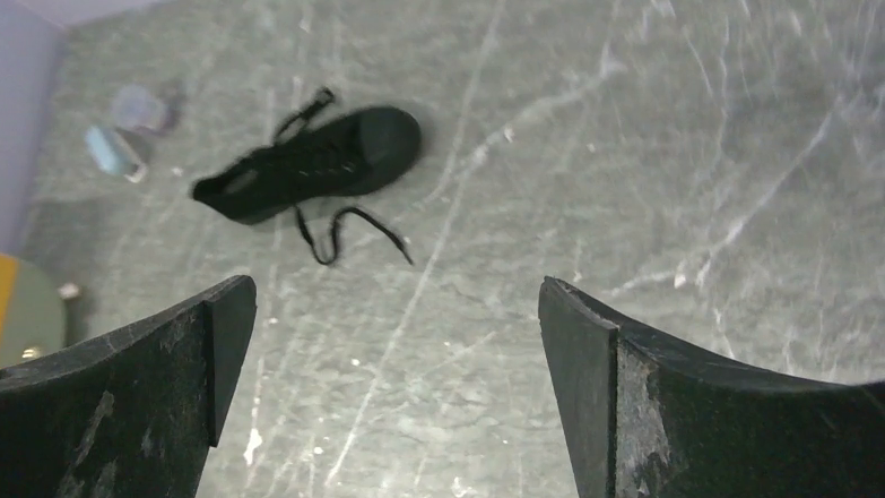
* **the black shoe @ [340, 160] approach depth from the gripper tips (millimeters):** 280
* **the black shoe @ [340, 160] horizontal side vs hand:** left
